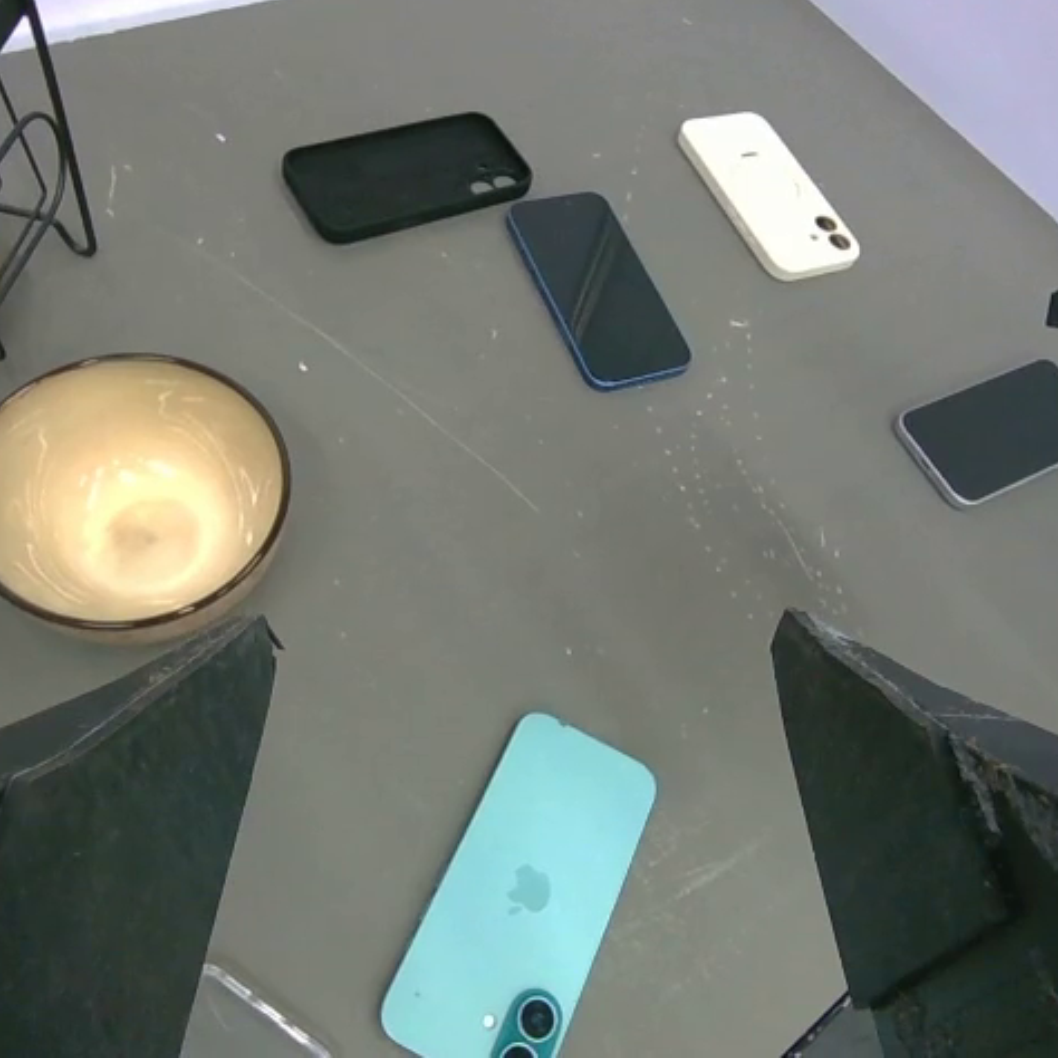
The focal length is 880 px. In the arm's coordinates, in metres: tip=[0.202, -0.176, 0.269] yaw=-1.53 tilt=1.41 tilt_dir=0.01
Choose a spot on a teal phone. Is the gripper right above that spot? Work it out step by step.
Teal phone: pixel (505, 947)
Going straight down, the gripper lands at: (407, 874)
Error right in the picture ≈ 0.041 m
Error up in the picture ≈ -0.028 m
Picture right, in the arm's axes = (cos(yaw), sin(yaw)) = (cos(-1.53), sin(-1.53)) = (0.041, -0.999)
Picture up, in the arm's axes = (-sin(yaw), cos(yaw)) = (0.999, 0.041)
Move = error right * picture right + error up * picture up = 0.041 * (0.041, -0.999) + (-0.028) * (0.999, 0.041) = (-0.026, -0.042) m
Goal = tip + move = (0.202, -0.176) + (-0.026, -0.042) = (0.176, -0.218) m
Distance to move = sqrt((-0.026)^2 + (-0.042)^2) = 0.049 m
Lined up (within 0.02 m)? 0.049 >= 0.02, so no
